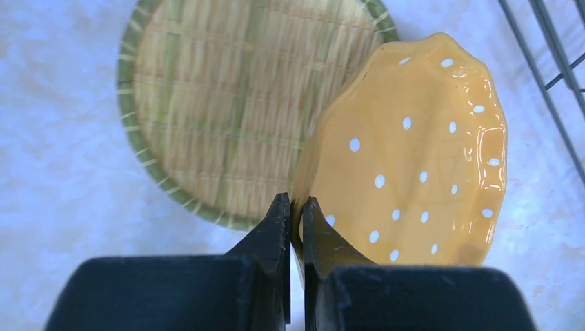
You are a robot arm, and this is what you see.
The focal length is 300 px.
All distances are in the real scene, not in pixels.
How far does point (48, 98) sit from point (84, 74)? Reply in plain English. Between point (84, 74) and point (48, 98), the distance is 0.027m.
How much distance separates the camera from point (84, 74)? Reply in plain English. Seen from the camera, point (84, 74) lies at a depth of 0.184m.
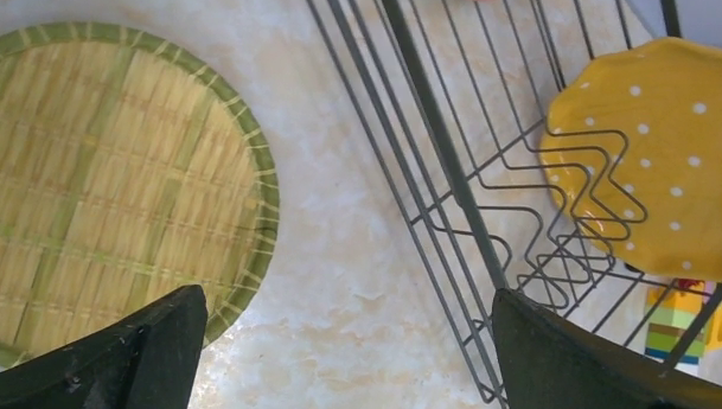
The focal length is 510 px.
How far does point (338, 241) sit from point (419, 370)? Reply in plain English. Between point (419, 370) and point (338, 241), the distance is 0.129m.
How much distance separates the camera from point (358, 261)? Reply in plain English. Seen from the camera, point (358, 261) lies at a depth of 0.364m.
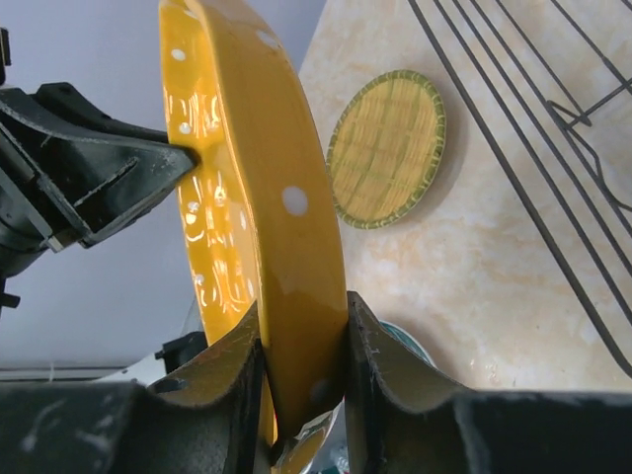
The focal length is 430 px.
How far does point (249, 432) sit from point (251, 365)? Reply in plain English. Between point (251, 365) and point (249, 432), the distance is 0.014m.
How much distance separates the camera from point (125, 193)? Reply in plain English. Seen from the camera, point (125, 193) lies at a depth of 0.253m.
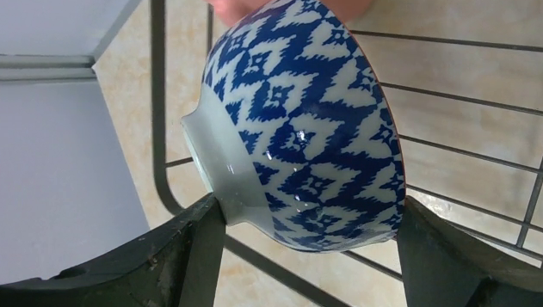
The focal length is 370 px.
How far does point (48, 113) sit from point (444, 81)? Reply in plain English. Between point (444, 81) and point (48, 113), the distance is 0.542m.
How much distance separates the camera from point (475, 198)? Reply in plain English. Seen from the camera, point (475, 198) lies at a depth of 0.224m.
